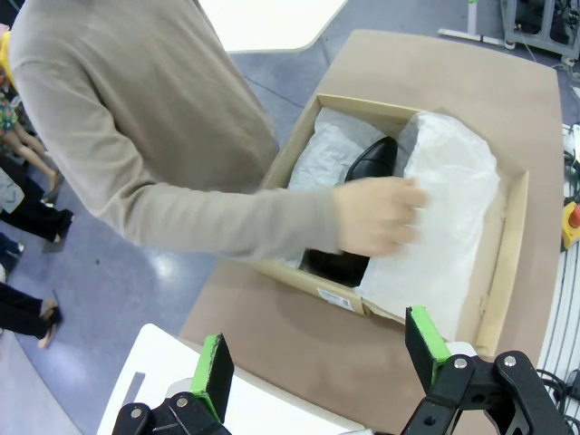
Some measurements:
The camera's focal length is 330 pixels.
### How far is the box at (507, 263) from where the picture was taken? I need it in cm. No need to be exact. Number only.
44

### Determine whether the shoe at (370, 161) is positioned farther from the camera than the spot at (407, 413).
yes

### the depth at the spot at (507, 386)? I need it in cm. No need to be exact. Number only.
8

